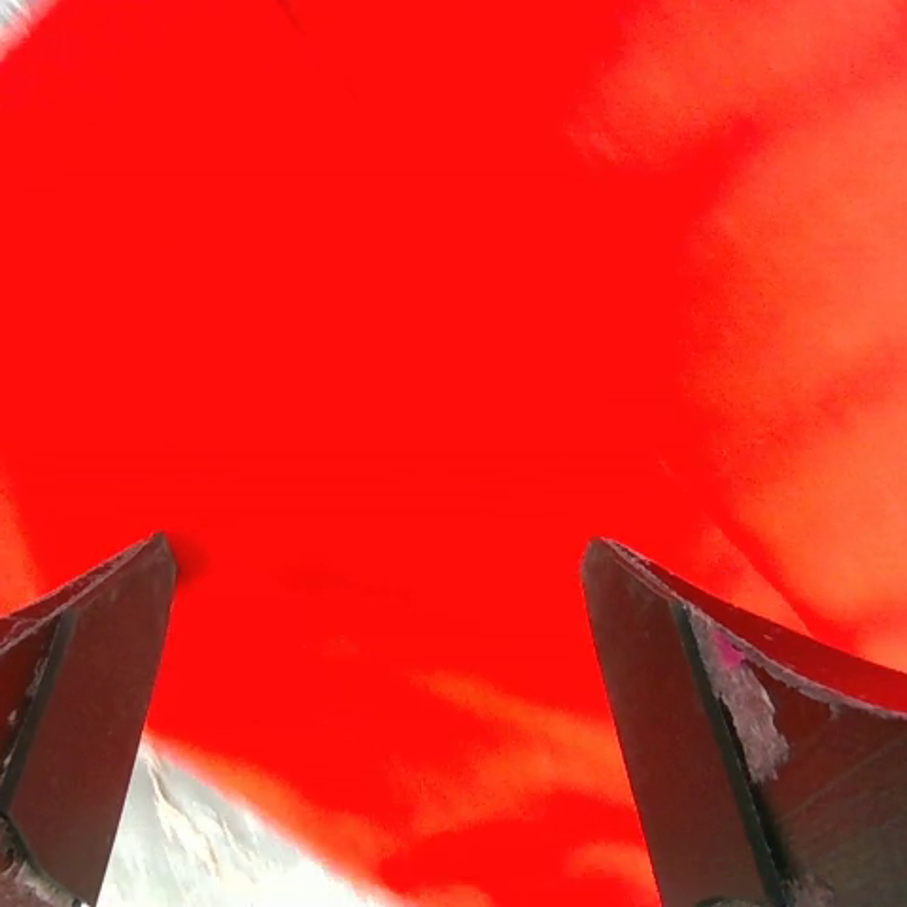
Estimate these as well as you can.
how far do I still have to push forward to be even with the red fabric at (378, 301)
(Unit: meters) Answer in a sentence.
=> For the fingertips to be even with the red fabric at (378, 301), the arm must advance 0.037 m.
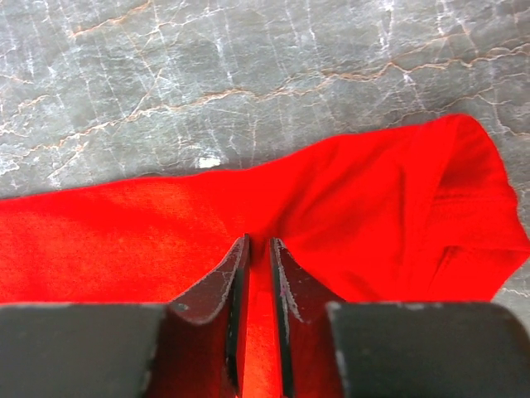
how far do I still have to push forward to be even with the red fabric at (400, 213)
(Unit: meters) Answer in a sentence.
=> For the fingertips to be even with the red fabric at (400, 213), the arm must advance 0.011 m.
